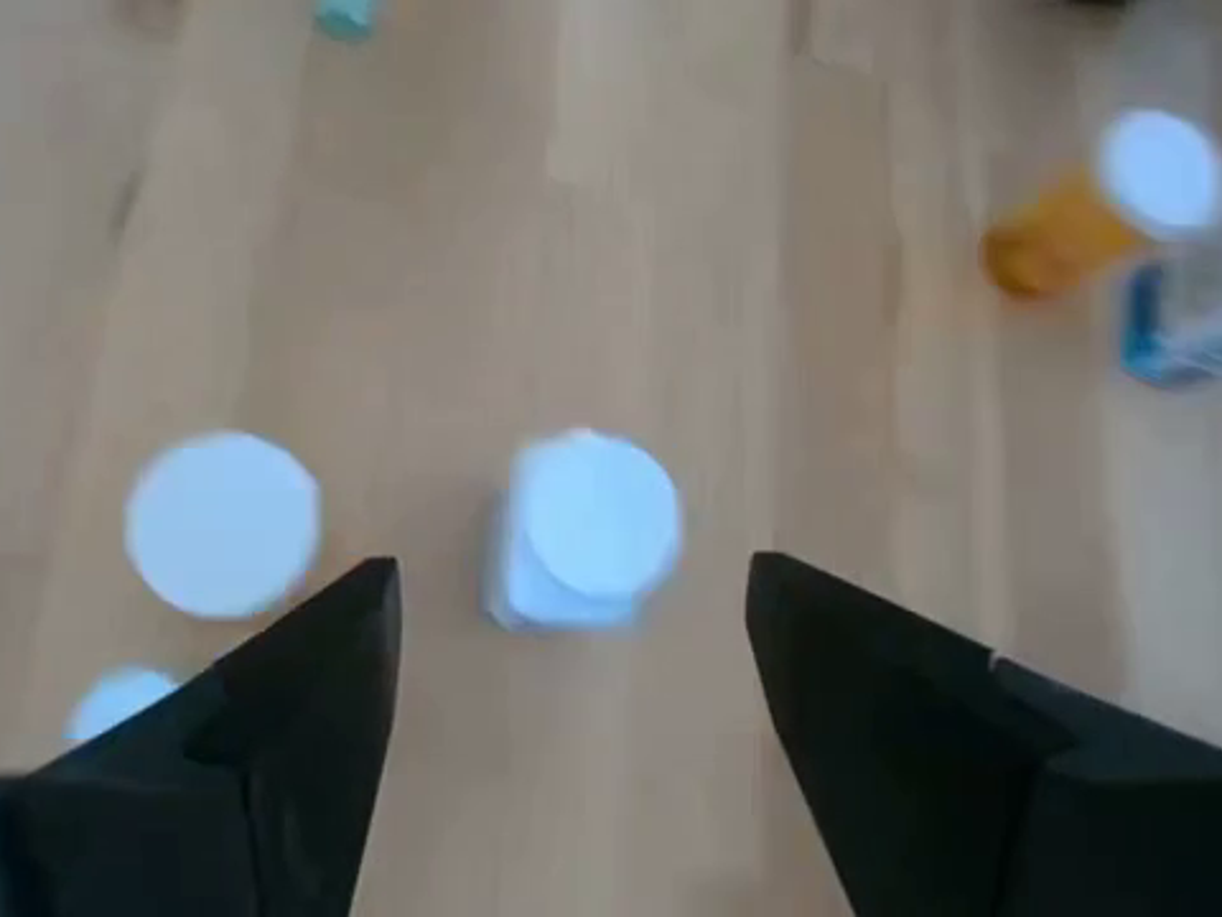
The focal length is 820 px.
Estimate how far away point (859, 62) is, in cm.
35.2
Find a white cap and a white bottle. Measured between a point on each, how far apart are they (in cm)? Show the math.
White cap: at (222, 526), depth ≈ 19.9 cm
White bottle: at (586, 548), depth ≈ 19.5 cm
Offset across the image ≈ 8.8 cm
Depth offset = 19.9 - 19.5 = 0.4 cm
Straight-line distance = sqrt(offset across the image^2 + depth offset^2) = sqrt(8.8^2 + 0.4^2) = 8.8 cm
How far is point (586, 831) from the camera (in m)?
0.26
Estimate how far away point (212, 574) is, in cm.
19.6
